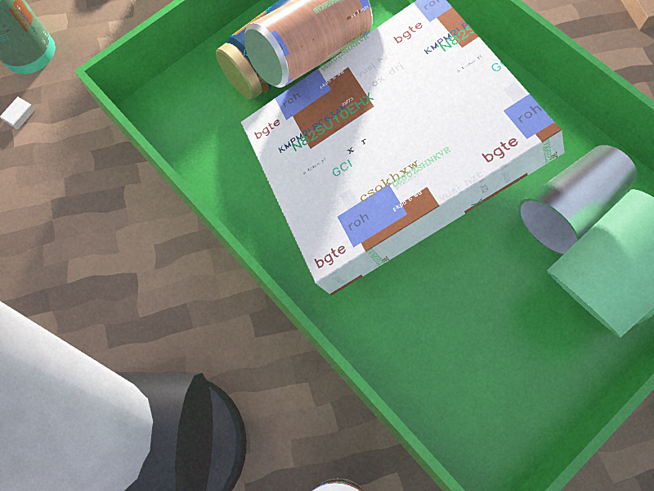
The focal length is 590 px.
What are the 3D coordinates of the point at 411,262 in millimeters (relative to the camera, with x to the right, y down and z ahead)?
(87, 17, 603)

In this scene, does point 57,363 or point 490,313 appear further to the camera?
point 490,313

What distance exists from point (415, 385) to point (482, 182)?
0.20 meters

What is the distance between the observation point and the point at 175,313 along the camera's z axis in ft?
1.96

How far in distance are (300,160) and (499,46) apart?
29.3 cm

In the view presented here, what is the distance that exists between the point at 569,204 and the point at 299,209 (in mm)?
250

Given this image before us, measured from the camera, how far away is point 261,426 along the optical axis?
1.830 ft

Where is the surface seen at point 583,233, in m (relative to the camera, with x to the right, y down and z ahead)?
(0.237, -0.011, 0.543)

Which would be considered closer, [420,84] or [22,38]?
[420,84]

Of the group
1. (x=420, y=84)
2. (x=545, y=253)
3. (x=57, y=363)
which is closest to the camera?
(x=57, y=363)

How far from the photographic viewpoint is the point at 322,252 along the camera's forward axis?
1.717 feet

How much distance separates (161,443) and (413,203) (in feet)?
0.91

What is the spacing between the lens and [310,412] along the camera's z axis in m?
0.56

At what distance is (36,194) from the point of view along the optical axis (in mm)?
650

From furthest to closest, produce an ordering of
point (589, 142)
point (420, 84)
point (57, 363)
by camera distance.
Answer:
point (589, 142)
point (420, 84)
point (57, 363)

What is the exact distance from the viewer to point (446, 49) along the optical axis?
1.813ft

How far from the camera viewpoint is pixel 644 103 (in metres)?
0.57

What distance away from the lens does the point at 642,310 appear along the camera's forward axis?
0.49m

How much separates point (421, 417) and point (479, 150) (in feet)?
0.82

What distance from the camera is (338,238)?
522 millimetres

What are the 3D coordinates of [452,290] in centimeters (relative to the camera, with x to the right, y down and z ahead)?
(12.7, 4.5, 59.2)

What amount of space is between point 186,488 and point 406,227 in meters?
0.26

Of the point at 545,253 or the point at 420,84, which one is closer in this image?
the point at 420,84
